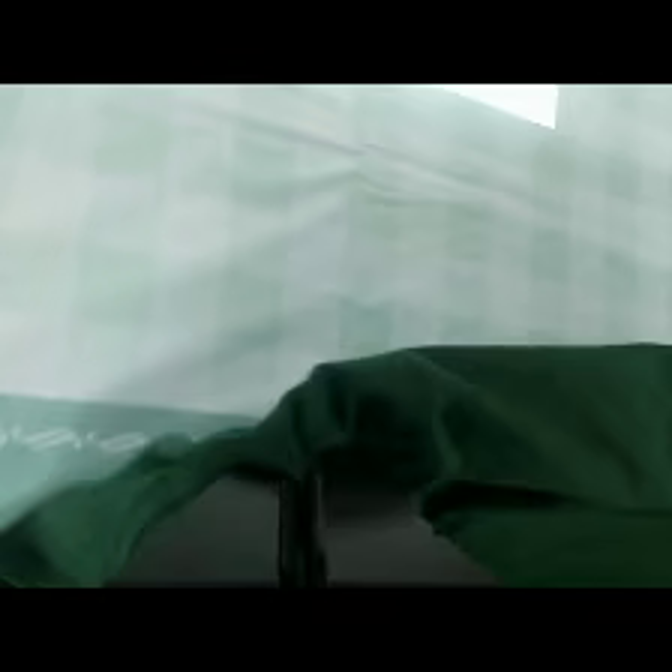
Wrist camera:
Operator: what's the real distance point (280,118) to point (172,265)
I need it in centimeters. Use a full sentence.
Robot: The real-world distance between point (280,118) and point (172,265) is approximately 11.5 cm.
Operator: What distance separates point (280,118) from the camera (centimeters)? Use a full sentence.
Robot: The camera sees point (280,118) at a depth of 42.0 cm.
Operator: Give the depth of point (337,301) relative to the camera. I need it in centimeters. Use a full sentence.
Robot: From where the picture was taken, point (337,301) is about 42.2 cm away.
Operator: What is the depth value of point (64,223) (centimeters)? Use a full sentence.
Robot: Looking through the camera, point (64,223) is about 35.3 cm away.
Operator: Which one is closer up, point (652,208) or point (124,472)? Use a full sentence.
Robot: The nearer to the camera, of point (652,208) and point (124,472), is point (124,472).
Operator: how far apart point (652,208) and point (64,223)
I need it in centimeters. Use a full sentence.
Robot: The direct distance between point (652,208) and point (64,223) works out to 45.0 cm.
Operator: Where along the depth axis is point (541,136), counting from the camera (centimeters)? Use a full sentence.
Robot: Relative to the camera, point (541,136) sits at a depth of 52.1 cm.
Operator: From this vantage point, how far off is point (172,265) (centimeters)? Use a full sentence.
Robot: The distance between the lens and point (172,265) is 37.6 cm.
